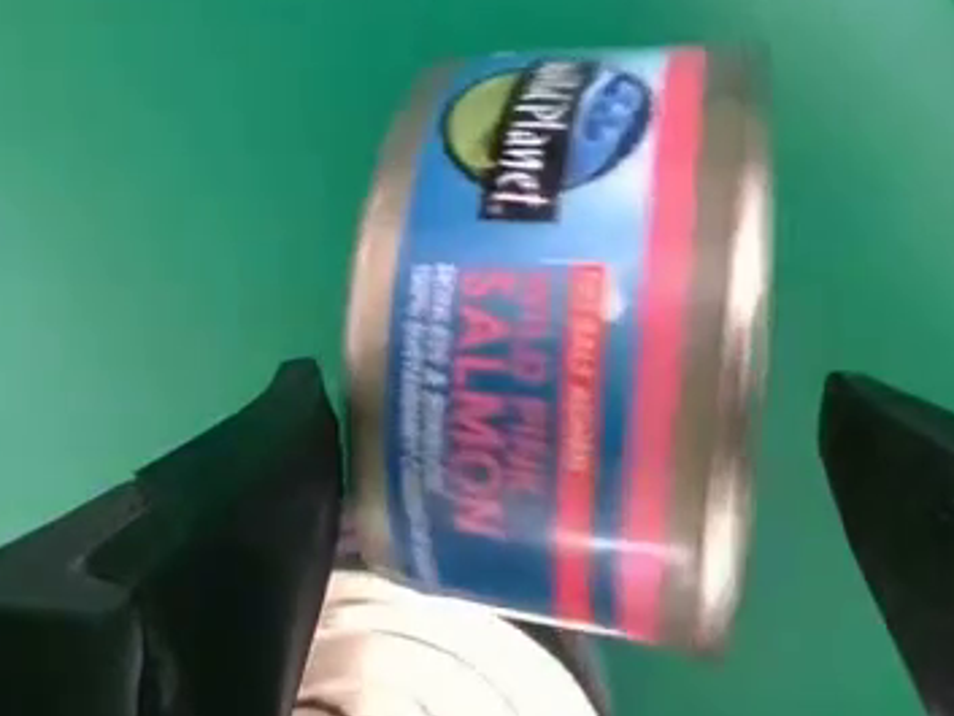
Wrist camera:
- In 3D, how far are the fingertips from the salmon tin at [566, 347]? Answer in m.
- 0.027 meters
